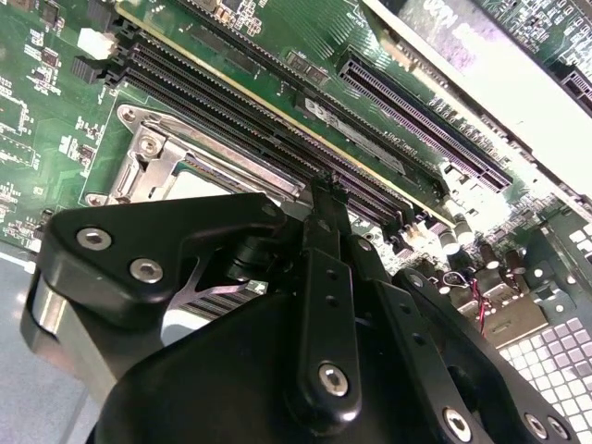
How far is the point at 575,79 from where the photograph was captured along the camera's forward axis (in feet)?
0.405

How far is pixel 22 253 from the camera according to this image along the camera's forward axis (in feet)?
0.681

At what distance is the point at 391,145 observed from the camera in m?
0.156

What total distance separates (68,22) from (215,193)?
83 millimetres

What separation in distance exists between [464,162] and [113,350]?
0.140 metres

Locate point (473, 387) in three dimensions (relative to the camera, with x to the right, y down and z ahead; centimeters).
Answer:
(4.3, 4.0, 8.8)

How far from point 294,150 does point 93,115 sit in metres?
0.085

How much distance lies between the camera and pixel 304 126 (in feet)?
0.380

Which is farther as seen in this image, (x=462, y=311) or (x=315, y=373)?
(x=462, y=311)

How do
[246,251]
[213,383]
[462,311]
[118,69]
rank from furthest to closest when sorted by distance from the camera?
[462,311], [118,69], [246,251], [213,383]

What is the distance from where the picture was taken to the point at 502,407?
78 millimetres

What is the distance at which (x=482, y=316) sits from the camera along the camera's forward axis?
0.188 metres

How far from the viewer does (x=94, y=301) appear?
0.068 m

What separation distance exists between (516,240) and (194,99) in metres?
0.172

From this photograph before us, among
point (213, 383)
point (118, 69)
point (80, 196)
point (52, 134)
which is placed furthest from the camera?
point (80, 196)

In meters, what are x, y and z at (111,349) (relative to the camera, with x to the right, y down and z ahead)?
(-0.033, 0.023, 0.066)

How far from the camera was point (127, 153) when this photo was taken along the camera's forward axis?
6.14 inches

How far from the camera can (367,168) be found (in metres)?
0.125

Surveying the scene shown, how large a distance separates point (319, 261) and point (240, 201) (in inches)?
1.18

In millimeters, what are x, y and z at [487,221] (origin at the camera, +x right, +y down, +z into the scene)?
(96, 1, 182)

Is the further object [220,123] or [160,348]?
[220,123]

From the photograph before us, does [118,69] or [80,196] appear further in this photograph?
[80,196]
